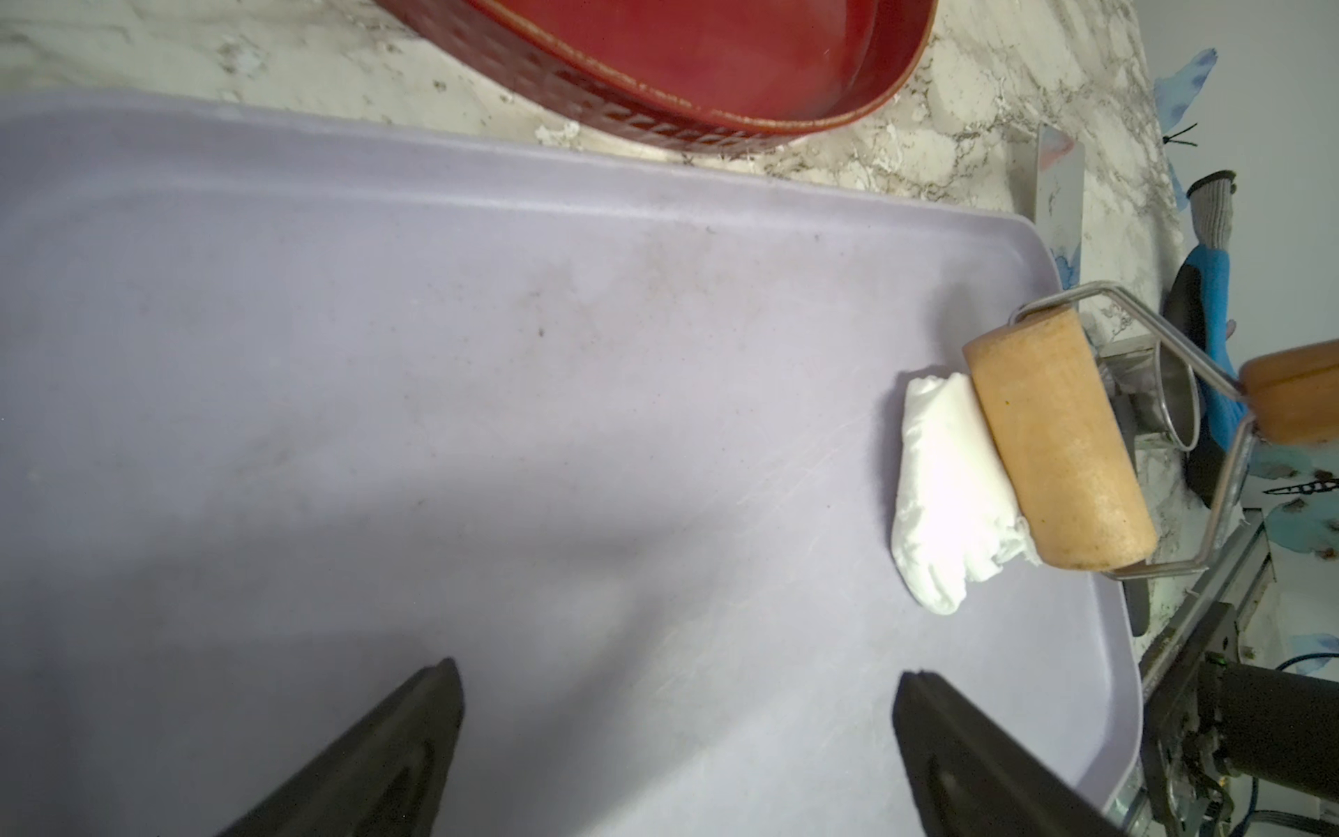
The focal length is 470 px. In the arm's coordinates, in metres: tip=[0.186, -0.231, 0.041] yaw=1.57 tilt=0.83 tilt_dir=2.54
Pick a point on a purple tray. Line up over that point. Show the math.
Purple tray: pixel (425, 396)
Spot straight below the gripper: (617, 658)
Error right in the image ≈ -0.049 m
Error up in the image ≈ 0.058 m
Image right, in the arm's axes = (cos(yaw), sin(yaw)) = (cos(1.57), sin(1.57)) = (0.001, 1.000)
Image up, in the arm's axes = (-sin(yaw), cos(yaw)) = (-1.000, 0.001)
Move = error right × image right + error up × image up = -0.049 × (0.001, 1.000) + 0.058 × (-1.000, 0.001) = (-0.058, -0.049) m
New position = tip + move = (0.186, -0.231) + (-0.058, -0.049) = (0.128, -0.280) m
Distance to move = √((-0.058)² + (-0.049)²) = 0.076 m
Lined up already (within 0.02 m)? 0.076 ≥ 0.02, so no
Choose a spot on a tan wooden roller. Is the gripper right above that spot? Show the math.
Tan wooden roller: pixel (1034, 370)
Spot straight below the gripper: (617, 658)
Error right in the image ≈ 0.138 m
Error up in the image ≈ 0.081 m
Image right, in the arm's axes = (cos(yaw), sin(yaw)) = (cos(1.57), sin(1.57)) = (0.001, 1.000)
Image up, in the arm's axes = (-sin(yaw), cos(yaw)) = (-1.000, 0.001)
Move = error right × image right + error up × image up = 0.138 × (0.001, 1.000) + 0.081 × (-1.000, 0.001) = (-0.081, 0.138) m
New position = tip + move = (0.186, -0.231) + (-0.081, 0.138) = (0.105, -0.093) m
Distance to move = √((-0.081)² + 0.138²) = 0.160 m
Lined up (within 0.02 m)? 0.160 ≥ 0.02, so no
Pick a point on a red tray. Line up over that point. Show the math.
Red tray: pixel (732, 77)
Spot straight below the gripper: (617, 658)
Error right in the image ≈ 0.036 m
Error up in the image ≈ 0.174 m
Image right, in the arm's axes = (cos(yaw), sin(yaw)) = (cos(1.57), sin(1.57)) = (0.001, 1.000)
Image up, in the arm's axes = (-sin(yaw), cos(yaw)) = (-1.000, 0.001)
Move = error right × image right + error up × image up = 0.036 × (0.001, 1.000) + 0.174 × (-1.000, 0.001) = (-0.174, 0.036) m
New position = tip + move = (0.186, -0.231) + (-0.174, 0.036) = (0.012, -0.195) m
Distance to move = √((-0.174)² + 0.036²) = 0.178 m
Lined up already (within 0.02 m)? 0.178 ≥ 0.02, so no
